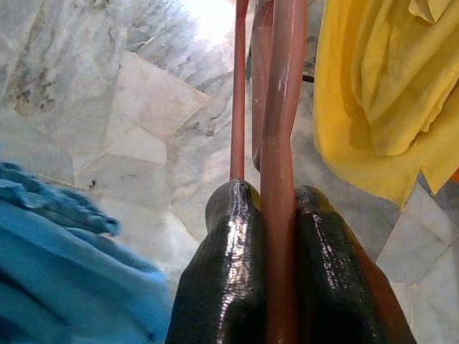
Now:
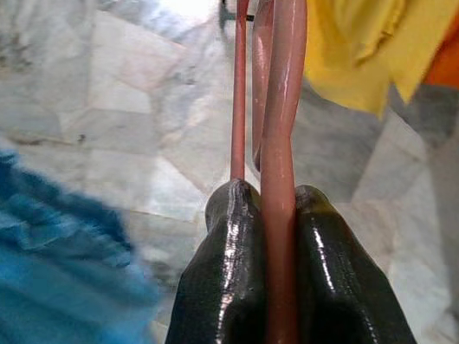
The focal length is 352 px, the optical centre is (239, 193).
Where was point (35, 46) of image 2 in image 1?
[60, 83]
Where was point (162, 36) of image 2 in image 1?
[186, 83]
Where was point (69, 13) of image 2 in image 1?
[98, 52]
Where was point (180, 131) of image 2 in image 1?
[193, 185]
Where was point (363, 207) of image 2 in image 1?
hidden
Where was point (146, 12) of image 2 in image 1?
[173, 57]
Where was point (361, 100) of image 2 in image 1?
[384, 187]
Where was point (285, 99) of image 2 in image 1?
moved
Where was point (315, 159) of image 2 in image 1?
hidden
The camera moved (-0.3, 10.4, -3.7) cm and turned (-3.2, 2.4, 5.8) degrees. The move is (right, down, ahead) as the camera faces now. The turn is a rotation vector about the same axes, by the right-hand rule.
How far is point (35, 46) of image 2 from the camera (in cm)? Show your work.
In image 1: (60, 83)
Lens distortion: small
With the camera's turn undone = (60, 83) rotated by (3.2, -2.4, -5.8) degrees = (26, 79)
Shift in y = 79 - 46 = 33 px
Pixels from centre = 79 - 193 = -114 px
Depth = (focal length * move down - pixels from centre * move ahead) / shift = (352 * 10.4 - (-114) * (-3.7)) / 33 = (3660.8 - 421.8) / 33 = 3239 / 33 = 98.2 cm
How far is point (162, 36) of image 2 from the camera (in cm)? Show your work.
In image 1: (186, 83)
Lens distortion: small
With the camera's turn undone = (186, 83) rotated by (3.2, -2.4, -5.8) degrees = (157, 67)
Shift in y = 67 - 36 = 31 px
Pixels from centre = 67 - 193 = -126 px
Depth = (focal length * move down - pixels from centre * move ahead) / shift = (352 * 10.4 - (-126) * (-3.7)) / 31 = (3660.8 - 466.2) / 31 = 3194.6 / 31 = 103.1 cm
